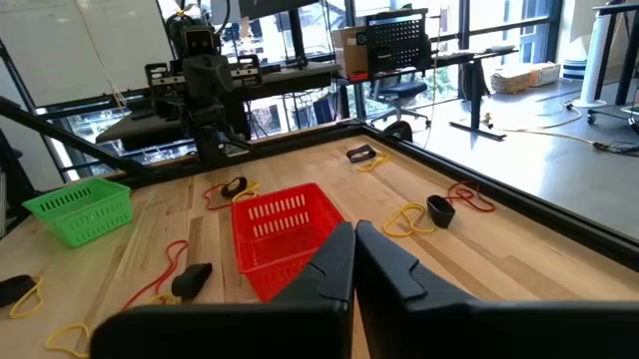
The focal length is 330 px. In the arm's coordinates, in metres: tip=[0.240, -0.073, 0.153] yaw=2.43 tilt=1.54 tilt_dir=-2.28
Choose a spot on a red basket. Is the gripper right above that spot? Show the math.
Red basket: pixel (285, 220)
Going straight down, the gripper lands: below the picture
Offset right in the picture ≈ -0.085 m
Offset up in the picture ≈ 0.288 m
Picture right, in the arm's axes = (cos(yaw), sin(yaw)) = (cos(2.43), sin(2.43)) = (-0.757, 0.653)
Picture up, in the arm's axes = (-sin(yaw), cos(yaw)) = (-0.653, -0.757)
Move = offset right · picture right + offset up · picture up = -0.085 · (-0.757, 0.653) + 0.288 · (-0.653, -0.757) = (-0.124, -0.274) m
New position = tip + move = (0.240, -0.073) + (-0.124, -0.274) = (0.116, -0.347) m
Length of the move = √((-0.124)² + (-0.274)²) = 0.301 m
Lined up (within 0.02 m)? 0.301 ≥ 0.02, so no
